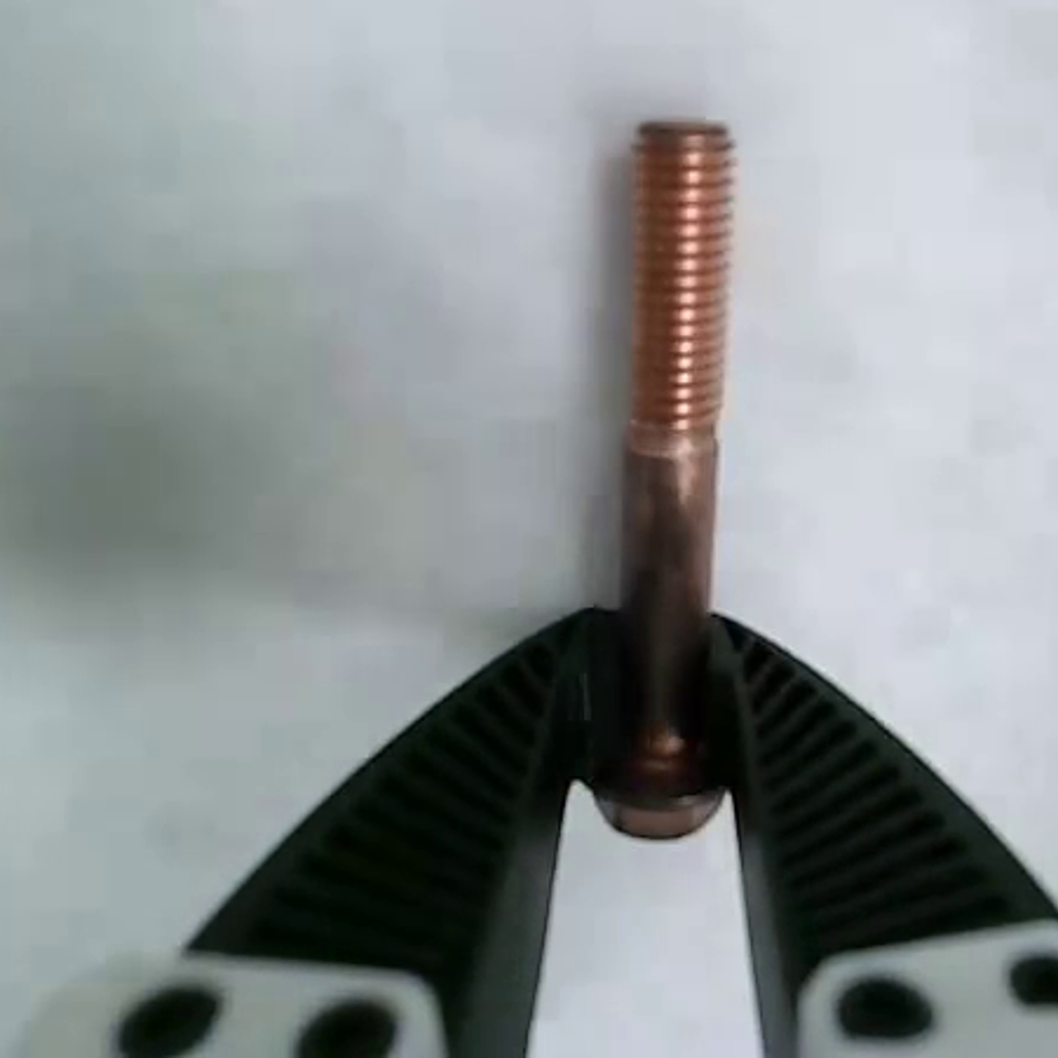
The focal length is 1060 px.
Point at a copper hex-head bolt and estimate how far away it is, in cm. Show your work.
Location: (655, 789)
Endpoints: (659, 836), (671, 123)
Size in the image = √((671 - 659)² + (836 - 123)²) = 713 px
Physical size ≈ 8.2 cm
Distance from the camera = focal length × physical size / size in the image = 1060 × 8.2 / 713 = 12.2 cm
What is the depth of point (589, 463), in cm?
12.7
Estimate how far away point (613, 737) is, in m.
0.128
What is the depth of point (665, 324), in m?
0.112
